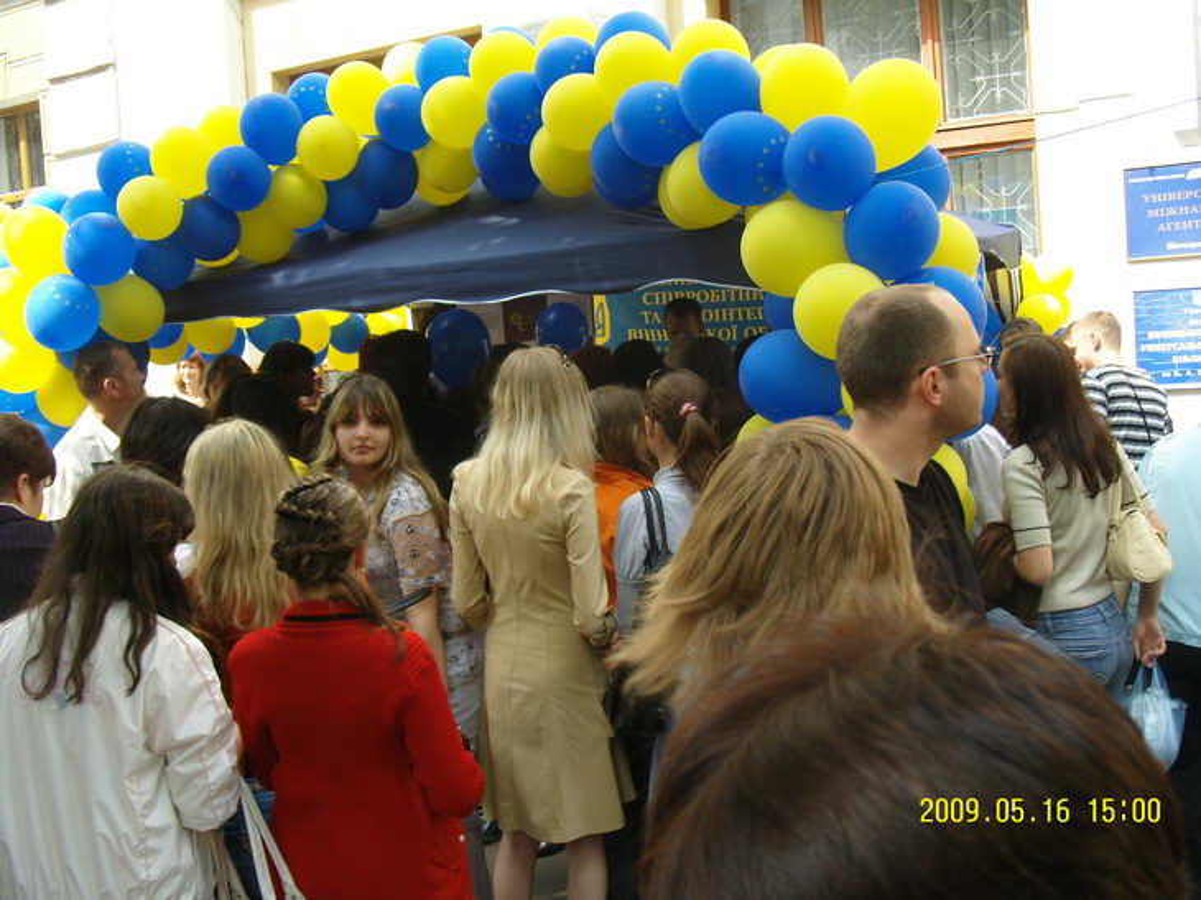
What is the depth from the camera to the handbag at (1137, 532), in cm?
310.0
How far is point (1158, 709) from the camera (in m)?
3.195
